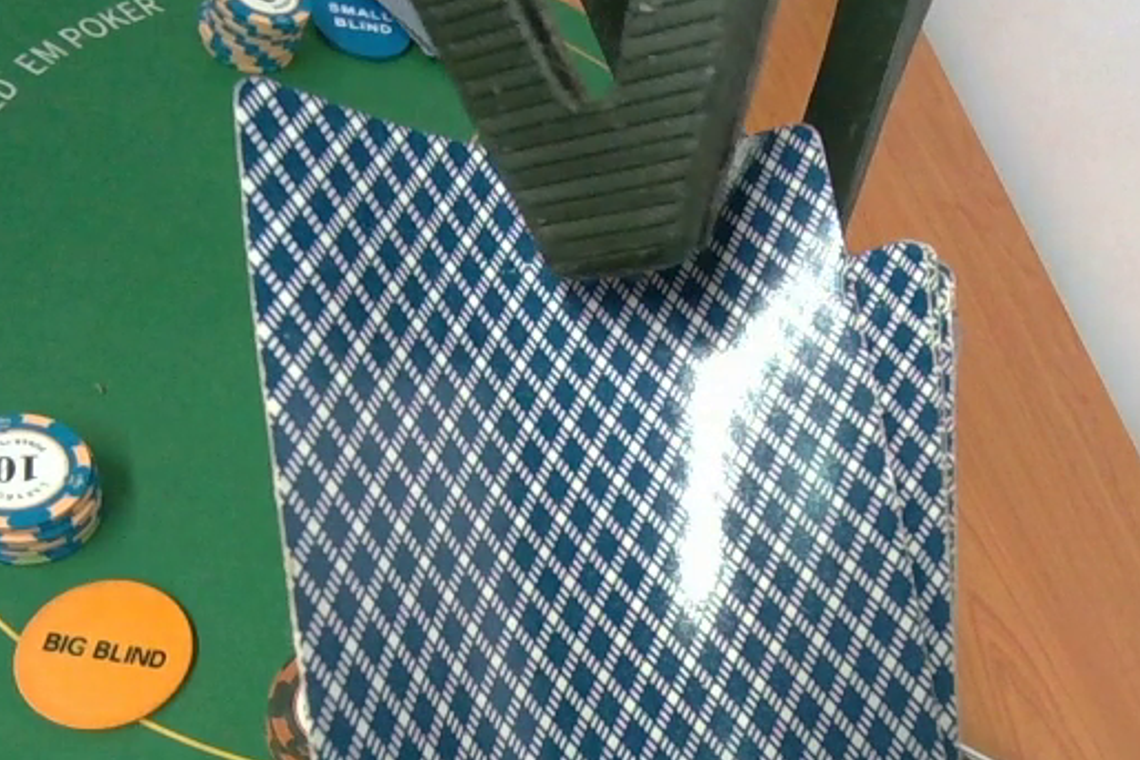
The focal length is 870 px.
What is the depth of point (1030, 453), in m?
0.53
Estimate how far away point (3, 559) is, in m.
0.28
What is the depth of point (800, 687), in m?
0.07
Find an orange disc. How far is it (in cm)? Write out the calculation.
Location: (107, 648)
Endpoints: (105, 581), (105, 727)
Size in the image = 727 - 581 = 146 px
True size ≈ 4.8 cm
Depth = focal length × true size / size in the image = 870 × 4.8 / 146 = 28.6 cm
